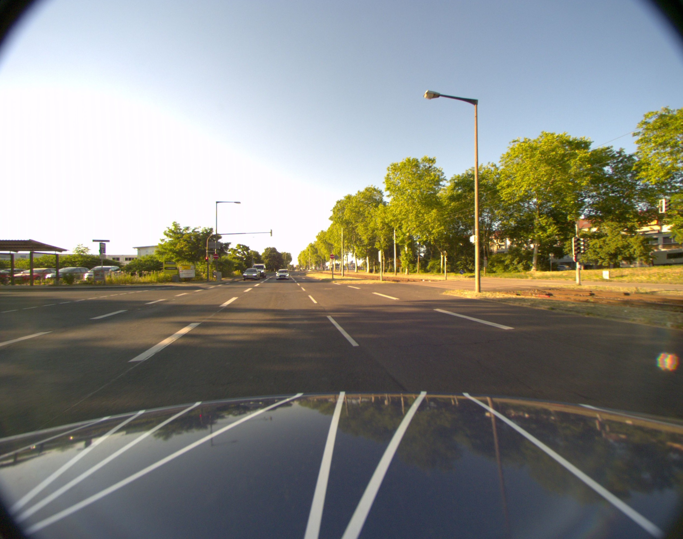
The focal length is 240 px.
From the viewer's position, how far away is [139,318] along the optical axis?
8332 millimetres

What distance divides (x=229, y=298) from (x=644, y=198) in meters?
48.8

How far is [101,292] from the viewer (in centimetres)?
1617

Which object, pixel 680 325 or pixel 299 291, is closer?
pixel 680 325

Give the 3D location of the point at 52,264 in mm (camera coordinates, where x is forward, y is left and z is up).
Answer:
(34421, 41663, 1155)

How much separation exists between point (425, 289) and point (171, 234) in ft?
101

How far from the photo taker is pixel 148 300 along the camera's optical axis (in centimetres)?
1262

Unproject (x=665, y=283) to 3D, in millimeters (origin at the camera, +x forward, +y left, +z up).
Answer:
(19981, -26862, -937)

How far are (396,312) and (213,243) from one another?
25.1m

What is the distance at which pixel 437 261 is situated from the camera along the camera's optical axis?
65.1 metres

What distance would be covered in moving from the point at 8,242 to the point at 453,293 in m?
32.1

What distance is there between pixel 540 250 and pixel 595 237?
6454mm

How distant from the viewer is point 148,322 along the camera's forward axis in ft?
25.0

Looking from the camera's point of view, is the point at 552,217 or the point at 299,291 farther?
the point at 552,217

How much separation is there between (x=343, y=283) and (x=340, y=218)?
124 ft

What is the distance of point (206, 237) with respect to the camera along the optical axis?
1196 inches

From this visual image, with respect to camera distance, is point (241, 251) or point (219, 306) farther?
point (241, 251)

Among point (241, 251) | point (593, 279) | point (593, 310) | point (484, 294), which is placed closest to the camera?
point (593, 310)

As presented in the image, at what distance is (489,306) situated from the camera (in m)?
9.79

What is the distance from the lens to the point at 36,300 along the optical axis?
12.2 m

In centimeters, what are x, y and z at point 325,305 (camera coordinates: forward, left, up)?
(1046, 76, -147)

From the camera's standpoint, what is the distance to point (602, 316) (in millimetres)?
6906

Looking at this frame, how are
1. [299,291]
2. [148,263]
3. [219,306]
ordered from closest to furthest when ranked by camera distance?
1. [219,306]
2. [299,291]
3. [148,263]
